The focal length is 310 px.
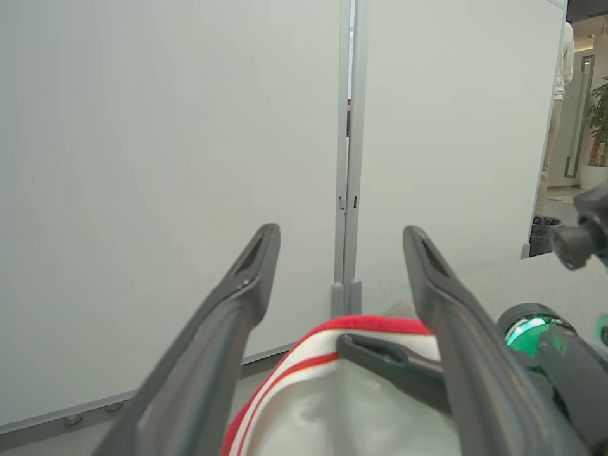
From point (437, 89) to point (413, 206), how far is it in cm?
37.8

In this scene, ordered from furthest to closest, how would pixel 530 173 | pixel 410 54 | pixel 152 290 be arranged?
pixel 530 173 → pixel 410 54 → pixel 152 290

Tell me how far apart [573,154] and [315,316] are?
4.550m

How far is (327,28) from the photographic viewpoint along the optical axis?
738 millimetres

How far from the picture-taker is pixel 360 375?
0.430 ft

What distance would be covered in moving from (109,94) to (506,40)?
1231 mm

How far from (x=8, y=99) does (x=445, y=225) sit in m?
1.171

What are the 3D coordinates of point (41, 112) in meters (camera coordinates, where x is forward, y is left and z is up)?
(0.564, 0.465, 0.205)

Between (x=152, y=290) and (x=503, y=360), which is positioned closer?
(x=503, y=360)

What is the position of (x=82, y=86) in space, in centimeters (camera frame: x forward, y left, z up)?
(57.8, 40.4, 25.9)

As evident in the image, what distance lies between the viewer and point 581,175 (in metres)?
3.532

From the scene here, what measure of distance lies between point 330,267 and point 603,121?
14.419 ft

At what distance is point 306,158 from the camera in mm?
800

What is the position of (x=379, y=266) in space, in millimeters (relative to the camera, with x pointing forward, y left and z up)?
(992, -245, -126)

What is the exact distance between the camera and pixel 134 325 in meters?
0.723

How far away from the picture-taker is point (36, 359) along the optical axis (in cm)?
65.8

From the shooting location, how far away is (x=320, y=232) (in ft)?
2.857

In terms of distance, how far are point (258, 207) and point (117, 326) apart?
40.4cm

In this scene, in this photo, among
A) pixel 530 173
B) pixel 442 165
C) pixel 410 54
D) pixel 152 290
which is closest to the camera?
pixel 152 290

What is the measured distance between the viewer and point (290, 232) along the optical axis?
83.1 cm

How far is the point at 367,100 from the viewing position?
32.73 inches

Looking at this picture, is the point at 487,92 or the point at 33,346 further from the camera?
the point at 487,92

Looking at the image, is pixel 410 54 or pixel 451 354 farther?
pixel 410 54
